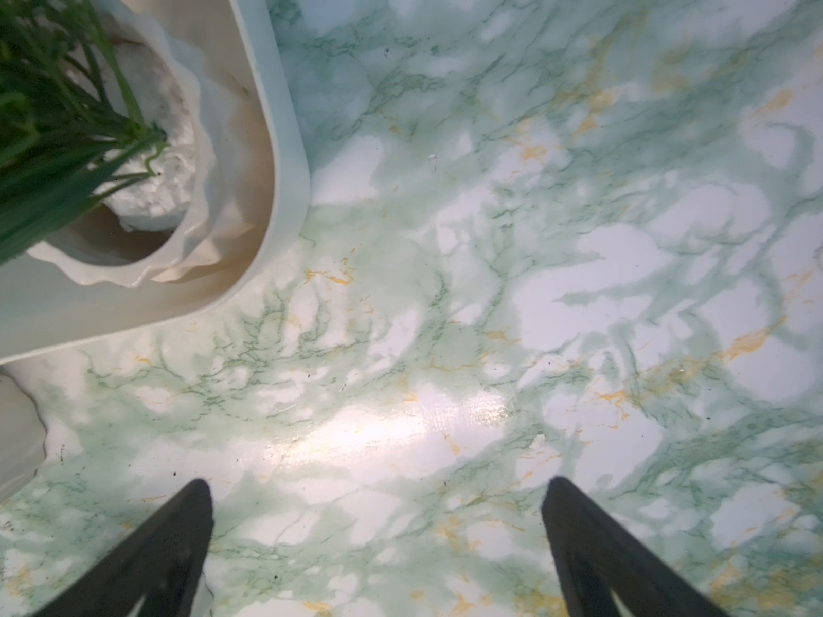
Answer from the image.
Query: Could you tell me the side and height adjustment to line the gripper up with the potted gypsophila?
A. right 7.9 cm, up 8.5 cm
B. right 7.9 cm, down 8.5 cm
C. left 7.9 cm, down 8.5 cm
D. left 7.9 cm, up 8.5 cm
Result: D
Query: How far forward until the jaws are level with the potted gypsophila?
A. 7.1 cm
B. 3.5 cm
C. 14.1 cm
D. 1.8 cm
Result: D
